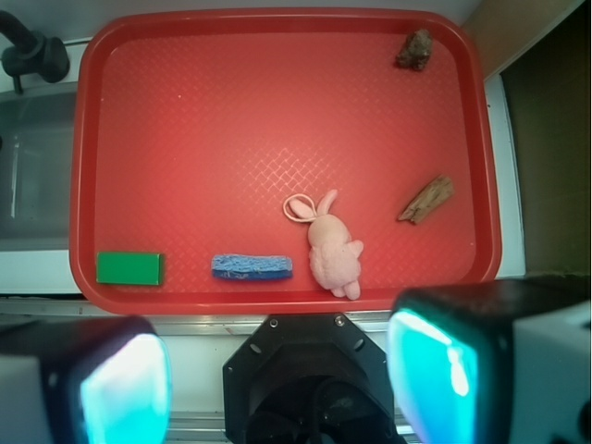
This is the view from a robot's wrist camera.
To spot the dark rock near the end of an edge-to-edge sweep of the photo, should the sweep begin at the right or left edge? -> Left
Would turning the camera to the right make the wood chip at [427, 200] drift toward the edge of the frame? -> No
Which side of the pink plush bunny, right or left from the camera's view, is nearer to the green block at [129, 268] for a hand to reach in? -> Left
Is this statement false or true: the green block at [129, 268] is not to the right of the pink plush bunny? -> True
Seen from the reverse side of a transparent slide of this photo, which side of the wood chip at [427, 200] is the blue sponge on: right or left? -> Right
To stop the blue sponge from being pushed sideways into the dark rock, which side of the blue sponge should a stopper go on, left or right, as the camera sees it? -> Right
